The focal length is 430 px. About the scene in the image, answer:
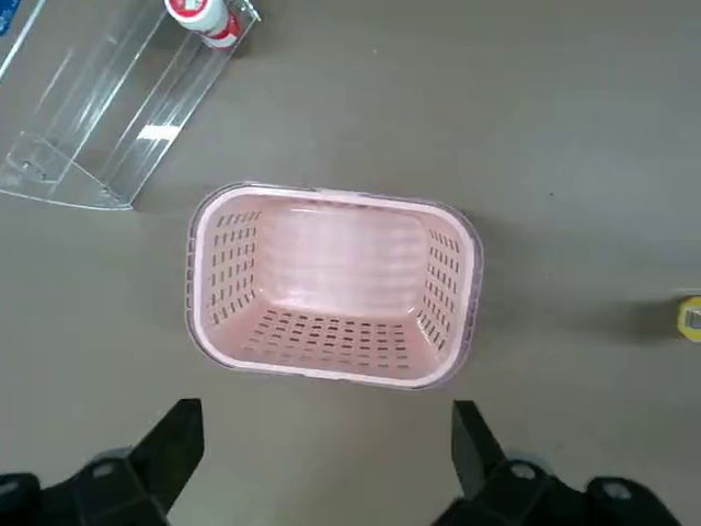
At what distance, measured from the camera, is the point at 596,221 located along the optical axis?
582 millimetres

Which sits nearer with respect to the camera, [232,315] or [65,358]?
[232,315]

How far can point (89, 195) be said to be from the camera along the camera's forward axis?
0.60 m

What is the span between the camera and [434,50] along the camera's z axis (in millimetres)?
549

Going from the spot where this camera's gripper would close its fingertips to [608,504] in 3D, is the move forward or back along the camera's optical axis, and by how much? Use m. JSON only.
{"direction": "back", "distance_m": 0.070}

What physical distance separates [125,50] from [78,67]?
6.8 cm

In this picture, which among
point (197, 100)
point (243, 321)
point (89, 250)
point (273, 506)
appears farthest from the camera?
point (273, 506)

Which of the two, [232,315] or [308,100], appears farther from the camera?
[308,100]

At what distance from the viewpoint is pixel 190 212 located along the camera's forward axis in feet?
1.98

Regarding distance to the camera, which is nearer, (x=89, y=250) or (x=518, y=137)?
(x=518, y=137)

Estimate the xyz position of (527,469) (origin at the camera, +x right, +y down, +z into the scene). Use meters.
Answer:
(0.040, 0.045, 0.095)

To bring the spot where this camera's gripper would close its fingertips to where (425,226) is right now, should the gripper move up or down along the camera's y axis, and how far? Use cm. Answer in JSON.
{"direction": "up", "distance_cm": 10.8}

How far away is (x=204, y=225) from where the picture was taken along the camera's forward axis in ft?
1.41

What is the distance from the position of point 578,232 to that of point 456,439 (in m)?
0.54

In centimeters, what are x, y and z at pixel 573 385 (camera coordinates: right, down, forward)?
(32.9, 17.3, 62.7)

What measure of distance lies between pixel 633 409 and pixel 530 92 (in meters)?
0.49

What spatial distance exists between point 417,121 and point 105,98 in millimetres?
422

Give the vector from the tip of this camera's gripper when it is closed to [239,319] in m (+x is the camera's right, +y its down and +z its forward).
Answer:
(-0.132, 0.012, 0.372)

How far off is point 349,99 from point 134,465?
1.765 feet

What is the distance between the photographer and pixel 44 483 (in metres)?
0.69

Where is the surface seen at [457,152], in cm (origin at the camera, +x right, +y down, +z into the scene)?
(14.2, -15.7, 57.3)

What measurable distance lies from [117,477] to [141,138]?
58.6 centimetres

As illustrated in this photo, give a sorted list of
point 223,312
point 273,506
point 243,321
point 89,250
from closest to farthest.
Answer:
point 223,312, point 243,321, point 89,250, point 273,506

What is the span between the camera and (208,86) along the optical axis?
0.56m

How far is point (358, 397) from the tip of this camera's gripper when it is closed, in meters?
0.51

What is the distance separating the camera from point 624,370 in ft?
2.04

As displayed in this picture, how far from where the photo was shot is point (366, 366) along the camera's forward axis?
18.89 inches
